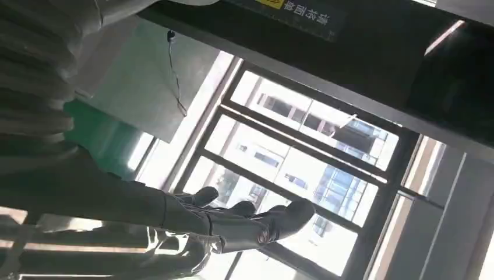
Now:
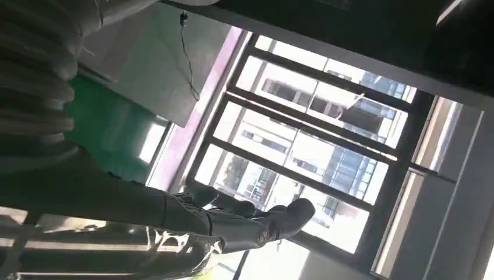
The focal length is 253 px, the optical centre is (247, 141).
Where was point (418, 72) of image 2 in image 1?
[403, 111]
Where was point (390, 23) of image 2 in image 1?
[375, 58]
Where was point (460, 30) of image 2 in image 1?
[445, 71]
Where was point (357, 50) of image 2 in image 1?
[341, 84]
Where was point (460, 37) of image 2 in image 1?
[445, 78]
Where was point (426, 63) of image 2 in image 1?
[411, 102]
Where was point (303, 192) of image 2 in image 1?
hidden
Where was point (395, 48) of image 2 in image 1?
[380, 85]
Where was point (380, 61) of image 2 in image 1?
[364, 97]
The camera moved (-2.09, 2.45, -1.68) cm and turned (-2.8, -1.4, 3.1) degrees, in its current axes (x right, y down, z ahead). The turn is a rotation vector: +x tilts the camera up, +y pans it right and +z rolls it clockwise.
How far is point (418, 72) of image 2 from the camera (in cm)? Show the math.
Match in image 1: (403, 111)
Lens distortion: small
Corrected for the turn = (403, 111) rotated by (2.8, 1.4, -3.1) degrees = (411, 89)
Parallax in y = 89 - 72 = 17 px
Pixels from centre = 89 - 141 = -52 px
Depth = (focal length · move down - pixels from centre · move ahead) / parallax = (253 · 2.45 - (-52) · (-1.68)) / 17 = (619.85 - 87.36) / 17 = 532.49 / 17 = 31.3 cm
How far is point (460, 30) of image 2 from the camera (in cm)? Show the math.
Match in image 1: (445, 71)
Lens distortion: small
Corrected for the turn = (445, 71) rotated by (2.8, 1.4, -3.1) degrees = (454, 45)
Parallax in y = 45 - 30 = 15 px
Pixels from centre = 45 - 141 = -96 px
Depth = (focal length · move down - pixels from centre · move ahead) / parallax = (253 · 2.45 - (-96) · (-1.68)) / 15 = (619.85 - 161.28) / 15 = 458.57 / 15 = 30.6 cm
